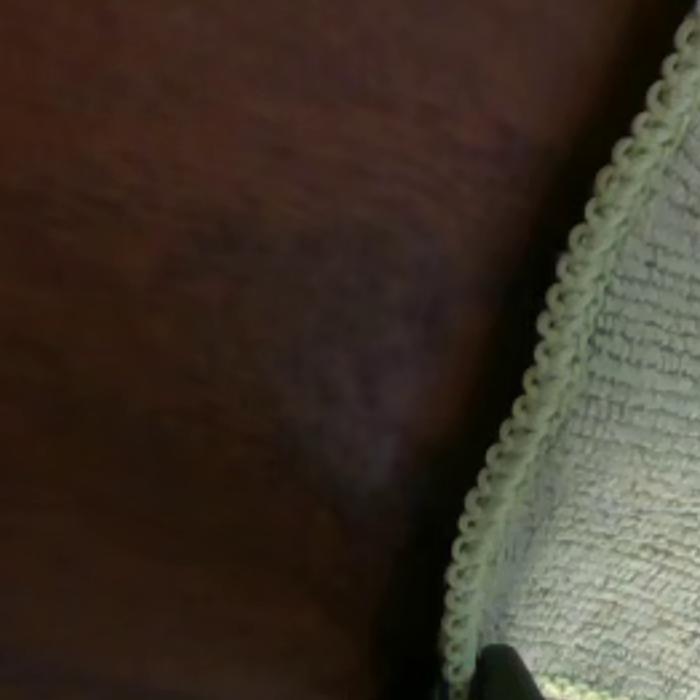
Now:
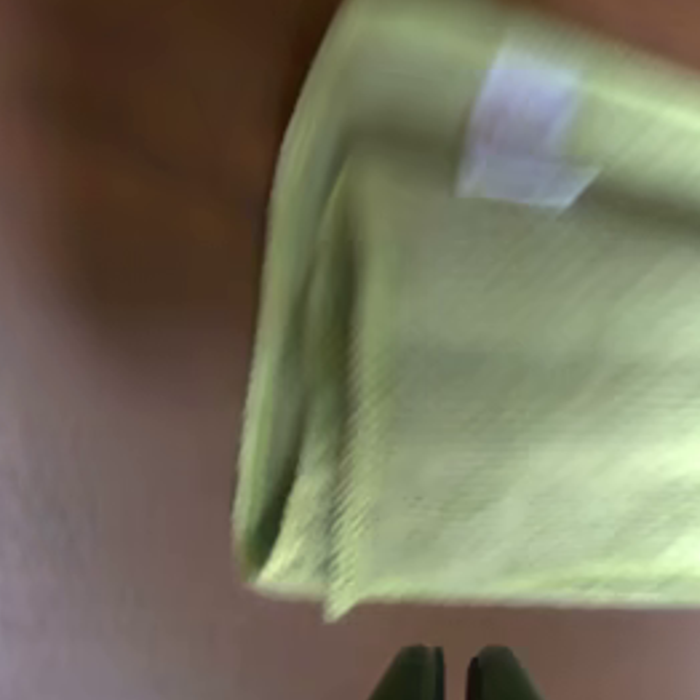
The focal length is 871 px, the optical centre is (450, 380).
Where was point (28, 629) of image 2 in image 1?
out of view
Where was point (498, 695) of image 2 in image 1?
on the gripper
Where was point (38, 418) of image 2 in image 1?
out of view
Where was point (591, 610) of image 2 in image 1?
out of view
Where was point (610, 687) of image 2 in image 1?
out of view
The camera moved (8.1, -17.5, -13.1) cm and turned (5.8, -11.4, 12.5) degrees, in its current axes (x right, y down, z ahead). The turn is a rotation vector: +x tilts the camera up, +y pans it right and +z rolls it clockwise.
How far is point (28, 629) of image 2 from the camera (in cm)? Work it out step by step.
Match in image 1: out of view, so can't triangulate
Estimated depth ≈ 16.5 cm
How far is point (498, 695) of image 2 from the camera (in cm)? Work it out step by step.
Match in image 1: it moves with the camera, so can't triangulate
Estimated depth ≈ 7.9 cm
